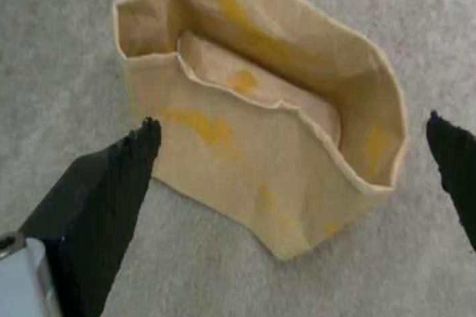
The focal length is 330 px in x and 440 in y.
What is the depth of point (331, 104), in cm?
24.2
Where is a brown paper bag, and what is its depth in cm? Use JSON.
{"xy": [262, 111], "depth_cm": 20.7}
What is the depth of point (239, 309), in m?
0.225
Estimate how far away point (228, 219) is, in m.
0.237
